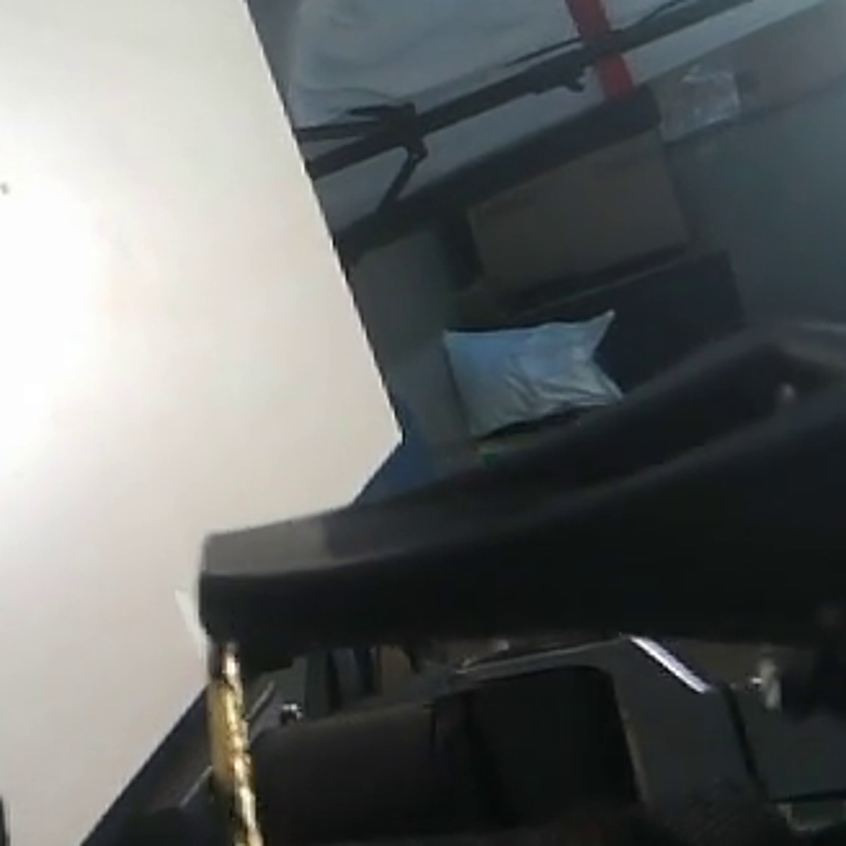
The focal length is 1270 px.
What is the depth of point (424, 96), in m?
2.015
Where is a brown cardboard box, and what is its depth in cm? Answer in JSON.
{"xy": [597, 212], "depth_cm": 339.3}
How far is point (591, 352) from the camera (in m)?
3.289
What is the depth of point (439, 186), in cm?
214.0
